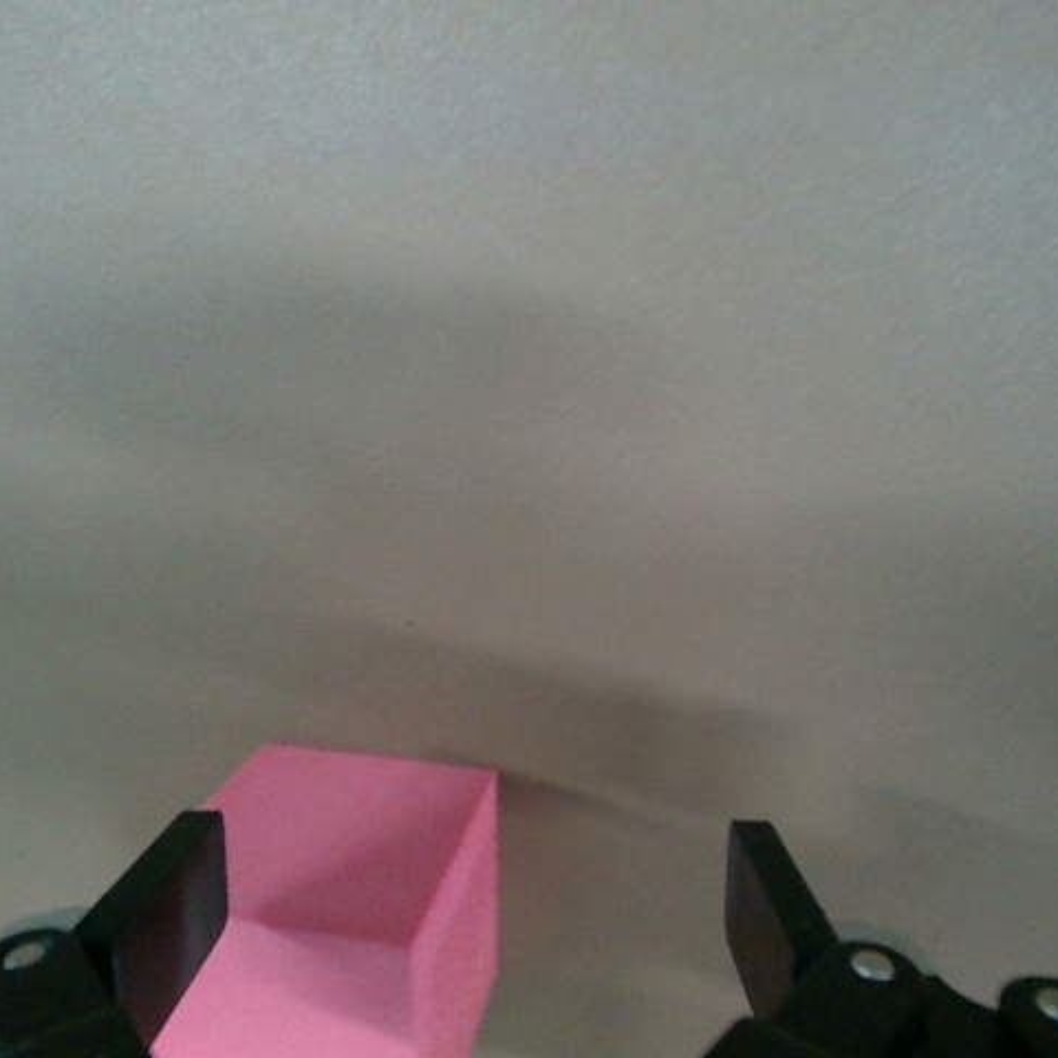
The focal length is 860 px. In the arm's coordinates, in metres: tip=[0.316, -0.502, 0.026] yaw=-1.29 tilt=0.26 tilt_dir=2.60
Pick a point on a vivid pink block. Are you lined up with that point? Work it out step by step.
Vivid pink block: at (349, 880)
Going straight down, the gripper lands at: (515, 769)
Gap right in the picture ≈ -0.024 m
Gap up in the picture ≈ -0.003 m
Picture right, in the arm's axes = (cos(yaw), sin(yaw)) = (cos(-1.29), sin(-1.29)) = (0.277, -0.961)
Picture up, in the arm's axes = (-sin(yaw), cos(yaw)) = (0.961, 0.277)
Move = gap right * picture right + gap up * picture up = -0.024 * (0.277, -0.961) + (-0.003) * (0.961, 0.277) = (-0.010, 0.022) m
Goal = tip + move = (0.316, -0.502) + (-0.010, 0.022) = (0.306, -0.480) m
Length of the move = sqrt((-0.010)^2 + 0.022^2) = 0.024 m
Lined up (within 0.02 m)? 0.024 >= 0.02, so no
